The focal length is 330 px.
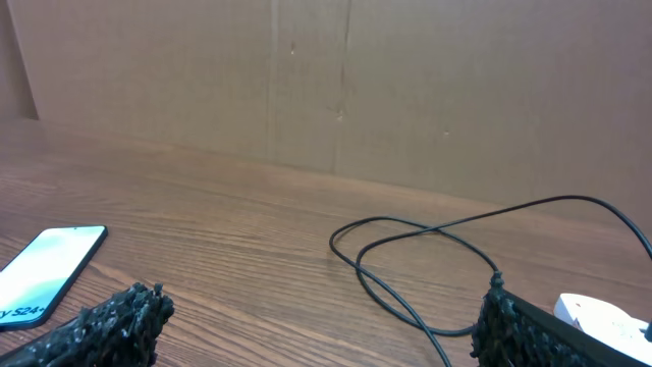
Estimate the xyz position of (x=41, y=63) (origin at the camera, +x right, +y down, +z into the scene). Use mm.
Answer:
(-688, -288, 800)

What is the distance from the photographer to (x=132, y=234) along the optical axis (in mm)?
434

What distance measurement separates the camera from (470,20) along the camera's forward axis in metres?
0.507

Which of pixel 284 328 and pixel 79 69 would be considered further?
pixel 79 69

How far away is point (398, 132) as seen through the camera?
600mm

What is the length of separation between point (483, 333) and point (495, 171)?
54.6 centimetres

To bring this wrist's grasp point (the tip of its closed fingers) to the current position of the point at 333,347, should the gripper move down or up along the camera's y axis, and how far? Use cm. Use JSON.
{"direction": "down", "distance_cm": 11.5}

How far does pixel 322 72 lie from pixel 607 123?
462 millimetres

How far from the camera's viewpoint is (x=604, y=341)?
26.3 centimetres

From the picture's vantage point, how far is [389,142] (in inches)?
24.08

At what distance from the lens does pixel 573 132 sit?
0.518m

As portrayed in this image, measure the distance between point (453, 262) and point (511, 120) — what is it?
0.273 metres

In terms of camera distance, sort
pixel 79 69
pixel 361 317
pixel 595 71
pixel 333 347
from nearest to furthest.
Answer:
1. pixel 333 347
2. pixel 361 317
3. pixel 595 71
4. pixel 79 69

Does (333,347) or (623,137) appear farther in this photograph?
(623,137)

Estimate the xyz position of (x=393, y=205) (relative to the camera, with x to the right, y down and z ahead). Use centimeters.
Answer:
(11.9, 3.9, 55.9)

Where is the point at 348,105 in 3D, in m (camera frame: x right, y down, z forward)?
(0.047, -0.141, 0.611)

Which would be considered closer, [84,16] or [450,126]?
[450,126]

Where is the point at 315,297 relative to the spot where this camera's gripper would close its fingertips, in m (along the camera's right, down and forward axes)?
(-0.008, 0.089, 0.260)

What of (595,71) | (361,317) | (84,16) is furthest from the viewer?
(84,16)

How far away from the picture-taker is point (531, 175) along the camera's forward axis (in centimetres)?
55.9

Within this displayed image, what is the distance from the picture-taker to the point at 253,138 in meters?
0.695

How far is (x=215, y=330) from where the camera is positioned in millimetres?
307

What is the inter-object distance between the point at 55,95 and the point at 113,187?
1.558 feet

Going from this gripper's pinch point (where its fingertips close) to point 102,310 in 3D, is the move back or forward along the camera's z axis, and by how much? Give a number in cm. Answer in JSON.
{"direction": "back", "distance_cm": 2.2}

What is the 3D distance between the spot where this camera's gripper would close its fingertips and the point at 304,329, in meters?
0.245

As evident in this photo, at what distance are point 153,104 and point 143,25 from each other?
0.530ft

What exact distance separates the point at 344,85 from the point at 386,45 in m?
0.097
